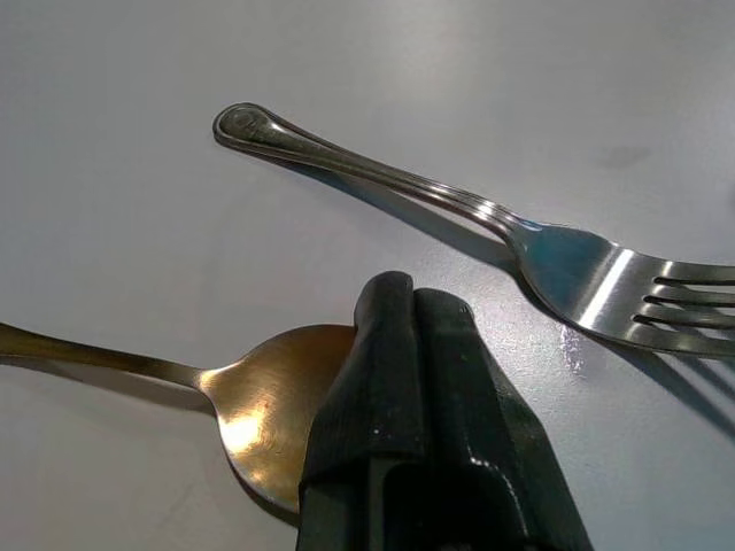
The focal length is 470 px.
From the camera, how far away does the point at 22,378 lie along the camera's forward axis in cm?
12.2

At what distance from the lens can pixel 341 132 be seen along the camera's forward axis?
0.538 ft

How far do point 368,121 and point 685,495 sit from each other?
139 mm

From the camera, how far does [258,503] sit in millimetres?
98

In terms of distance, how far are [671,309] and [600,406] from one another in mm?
30

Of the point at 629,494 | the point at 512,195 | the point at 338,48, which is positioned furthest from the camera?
the point at 338,48

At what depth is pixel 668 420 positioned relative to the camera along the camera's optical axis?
0.10 meters

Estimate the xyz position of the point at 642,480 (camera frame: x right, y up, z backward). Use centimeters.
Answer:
(5.8, -4.3, -9.9)

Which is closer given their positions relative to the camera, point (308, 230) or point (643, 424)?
point (643, 424)

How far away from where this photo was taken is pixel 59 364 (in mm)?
123

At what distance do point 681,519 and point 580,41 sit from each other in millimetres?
155

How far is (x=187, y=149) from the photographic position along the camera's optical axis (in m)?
0.17

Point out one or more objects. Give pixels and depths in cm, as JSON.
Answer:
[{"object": "gold spoon", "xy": [271, 402], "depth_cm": 10.0}]

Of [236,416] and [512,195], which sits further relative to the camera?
[512,195]

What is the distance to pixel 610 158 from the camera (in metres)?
0.14

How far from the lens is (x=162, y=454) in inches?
4.18

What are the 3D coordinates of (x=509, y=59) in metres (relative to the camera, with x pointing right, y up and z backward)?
(0.052, 0.081, -0.170)

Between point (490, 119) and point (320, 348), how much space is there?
9.8 centimetres
